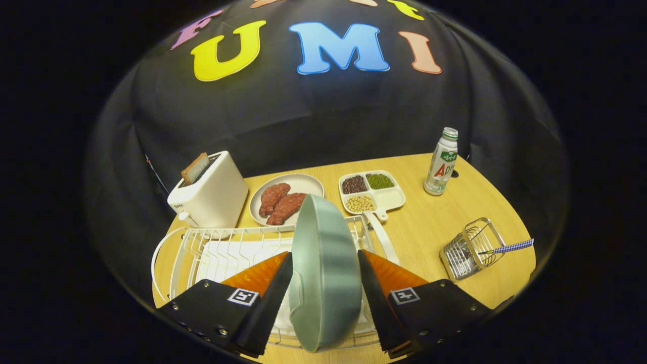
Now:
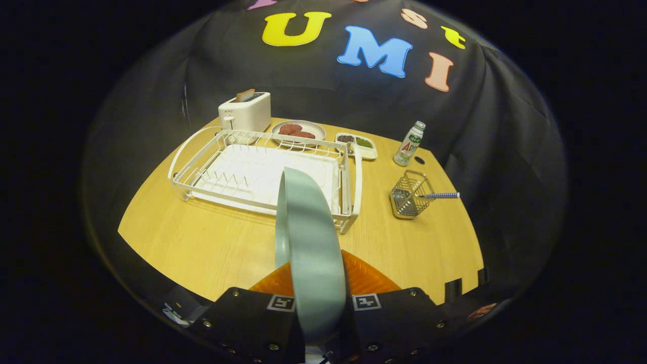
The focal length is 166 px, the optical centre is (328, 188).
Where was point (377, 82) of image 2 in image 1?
[360, 85]
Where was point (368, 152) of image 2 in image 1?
[392, 196]
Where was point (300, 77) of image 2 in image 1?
[261, 111]
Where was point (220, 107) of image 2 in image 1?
[170, 200]
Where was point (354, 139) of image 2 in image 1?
[364, 180]
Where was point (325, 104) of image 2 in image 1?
[309, 137]
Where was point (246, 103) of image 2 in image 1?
[197, 185]
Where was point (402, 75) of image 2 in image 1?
[386, 67]
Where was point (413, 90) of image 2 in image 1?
[405, 82]
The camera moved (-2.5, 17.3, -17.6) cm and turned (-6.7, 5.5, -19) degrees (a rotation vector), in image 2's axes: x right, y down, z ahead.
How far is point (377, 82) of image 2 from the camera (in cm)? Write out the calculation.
Match in image 1: (360, 85)
Lens distortion: too large to triangulate
Estimated depth ≈ 64.0 cm
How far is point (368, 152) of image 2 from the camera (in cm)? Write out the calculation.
Match in image 1: (392, 196)
Lens distortion: too large to triangulate
Estimated depth ≈ 57.5 cm
